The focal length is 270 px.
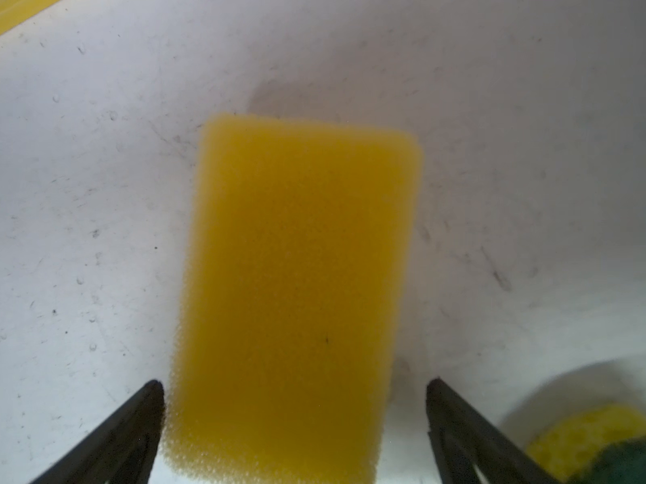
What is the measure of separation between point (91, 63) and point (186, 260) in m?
0.095

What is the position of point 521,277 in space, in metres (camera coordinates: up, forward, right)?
(-0.012, 0.106, 0.071)

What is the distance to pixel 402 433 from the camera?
10.9 cm

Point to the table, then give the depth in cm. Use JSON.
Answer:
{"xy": [35, 210], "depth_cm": 11.5}

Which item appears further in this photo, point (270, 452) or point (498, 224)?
point (498, 224)

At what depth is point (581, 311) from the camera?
10.5cm

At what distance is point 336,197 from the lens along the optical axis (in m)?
0.083

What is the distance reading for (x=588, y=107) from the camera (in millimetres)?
104

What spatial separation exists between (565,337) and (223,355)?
4.68 inches

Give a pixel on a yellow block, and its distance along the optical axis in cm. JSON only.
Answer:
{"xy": [299, 272], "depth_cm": 8.4}

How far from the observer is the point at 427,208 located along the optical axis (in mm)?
107

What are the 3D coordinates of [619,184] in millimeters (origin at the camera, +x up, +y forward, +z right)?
(19, 104, 101)

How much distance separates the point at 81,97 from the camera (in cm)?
11.3

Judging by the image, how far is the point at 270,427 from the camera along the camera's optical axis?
0.084 metres

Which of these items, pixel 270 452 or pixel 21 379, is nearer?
pixel 270 452

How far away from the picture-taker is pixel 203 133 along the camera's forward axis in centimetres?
11.0

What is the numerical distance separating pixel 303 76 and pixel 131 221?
9.3 centimetres

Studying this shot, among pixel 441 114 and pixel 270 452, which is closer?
pixel 270 452

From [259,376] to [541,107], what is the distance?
0.428 feet
